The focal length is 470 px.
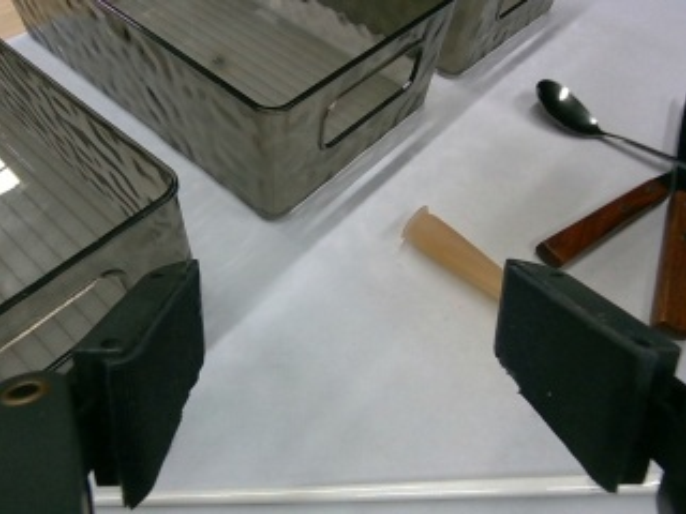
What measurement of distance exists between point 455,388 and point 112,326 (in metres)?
0.174

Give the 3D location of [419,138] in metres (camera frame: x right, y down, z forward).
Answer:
(0.048, -0.076, 0.302)

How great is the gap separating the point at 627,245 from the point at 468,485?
166mm

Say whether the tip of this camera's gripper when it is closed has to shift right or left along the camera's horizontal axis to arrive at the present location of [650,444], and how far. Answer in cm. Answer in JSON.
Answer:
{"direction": "right", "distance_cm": 4.3}

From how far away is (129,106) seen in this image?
28.0 centimetres

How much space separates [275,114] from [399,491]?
0.529 feet

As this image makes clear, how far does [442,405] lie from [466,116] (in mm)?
198

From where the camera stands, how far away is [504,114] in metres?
0.323

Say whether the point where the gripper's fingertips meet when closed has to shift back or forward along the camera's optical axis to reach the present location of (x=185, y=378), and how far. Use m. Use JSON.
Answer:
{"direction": "back", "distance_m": 0.029}

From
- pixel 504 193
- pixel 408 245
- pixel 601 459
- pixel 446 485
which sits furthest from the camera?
pixel 504 193

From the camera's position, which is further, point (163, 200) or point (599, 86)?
point (599, 86)

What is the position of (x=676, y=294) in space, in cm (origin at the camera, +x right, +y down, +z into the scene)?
(16.6, 1.9, 24.1)

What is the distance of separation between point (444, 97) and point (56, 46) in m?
0.265

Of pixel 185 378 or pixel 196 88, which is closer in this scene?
pixel 185 378

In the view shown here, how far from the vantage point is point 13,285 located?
21.4 centimetres

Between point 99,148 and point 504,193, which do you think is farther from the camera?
point 504,193

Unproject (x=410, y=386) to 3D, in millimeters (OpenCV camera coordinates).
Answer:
(30, 58, 211)

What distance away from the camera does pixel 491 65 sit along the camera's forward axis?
353 millimetres

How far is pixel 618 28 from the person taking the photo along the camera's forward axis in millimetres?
397

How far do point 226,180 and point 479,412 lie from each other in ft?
0.570

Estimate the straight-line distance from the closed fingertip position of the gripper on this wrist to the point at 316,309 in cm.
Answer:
11.6

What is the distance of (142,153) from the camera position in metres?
0.173

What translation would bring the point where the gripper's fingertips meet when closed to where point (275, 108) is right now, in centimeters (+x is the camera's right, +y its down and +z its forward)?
(-3.1, -6.9, 7.7)

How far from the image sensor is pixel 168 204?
162 millimetres

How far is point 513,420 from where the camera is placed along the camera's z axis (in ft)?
0.681

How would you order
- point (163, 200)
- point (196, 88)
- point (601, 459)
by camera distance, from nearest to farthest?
point (601, 459), point (163, 200), point (196, 88)

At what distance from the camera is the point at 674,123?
0.335 meters
